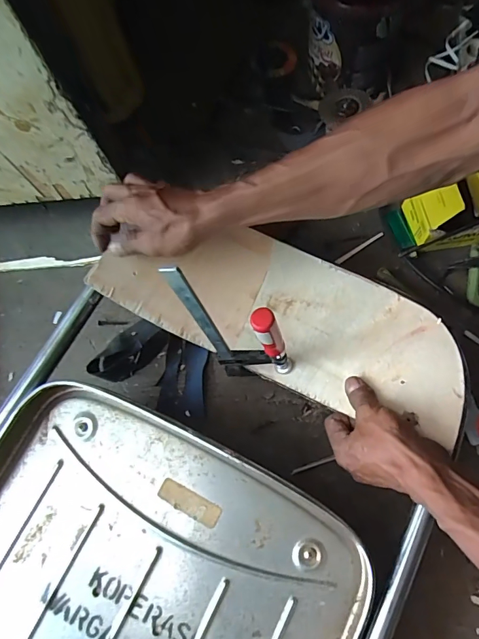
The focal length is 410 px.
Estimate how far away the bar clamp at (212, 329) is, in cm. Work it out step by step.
Edges: (160, 267), (291, 369)
True span ≈ 15.9 cm
Apparent span = √((291 − 160)² + (369 − 267)²) = 166 px
Depth = focal length × true span / apparent span = 410 × 15.9 / 166 = 39.3 cm
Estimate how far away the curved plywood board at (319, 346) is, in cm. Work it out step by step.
Edges: (99, 259), (461, 423)
True span ≈ 45.1 cm
Apparent span = √((461 − 99)² + (423 − 259)²) = 397 px
Depth = focal length × true span / apparent span = 410 × 45.1 / 397 = 46.6 cm
